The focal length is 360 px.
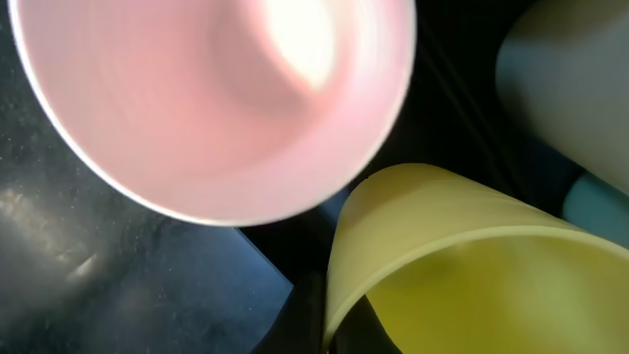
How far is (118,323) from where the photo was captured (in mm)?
188

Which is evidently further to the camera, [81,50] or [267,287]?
[267,287]

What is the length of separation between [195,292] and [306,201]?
13.3 centimetres

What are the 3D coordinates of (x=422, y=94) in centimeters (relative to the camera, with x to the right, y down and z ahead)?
(4.9, -3.7, 16.2)

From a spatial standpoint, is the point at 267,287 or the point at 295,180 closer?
the point at 295,180

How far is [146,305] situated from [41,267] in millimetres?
56

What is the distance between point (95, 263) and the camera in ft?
0.585

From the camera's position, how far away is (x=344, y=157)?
0.083 m

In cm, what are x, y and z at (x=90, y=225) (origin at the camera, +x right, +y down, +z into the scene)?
(-11.1, 2.4, 17.3)

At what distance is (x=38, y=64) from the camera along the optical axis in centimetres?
6.8

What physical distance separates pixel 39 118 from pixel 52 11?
11.5 cm

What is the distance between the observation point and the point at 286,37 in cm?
12.3

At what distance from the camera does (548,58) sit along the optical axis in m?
0.115

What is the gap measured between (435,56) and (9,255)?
0.229m

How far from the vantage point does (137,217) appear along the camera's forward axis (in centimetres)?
17.2

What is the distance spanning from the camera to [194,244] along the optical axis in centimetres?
17.7

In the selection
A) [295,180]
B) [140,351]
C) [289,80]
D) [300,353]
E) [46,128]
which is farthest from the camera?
[140,351]

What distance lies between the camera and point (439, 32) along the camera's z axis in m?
0.155

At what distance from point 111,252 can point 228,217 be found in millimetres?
133

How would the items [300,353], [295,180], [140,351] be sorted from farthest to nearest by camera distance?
[140,351] > [295,180] > [300,353]

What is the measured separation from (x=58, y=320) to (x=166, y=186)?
0.169 metres

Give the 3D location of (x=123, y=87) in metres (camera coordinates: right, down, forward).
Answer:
(-0.044, -0.021, 0.081)

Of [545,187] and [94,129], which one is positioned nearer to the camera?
[94,129]
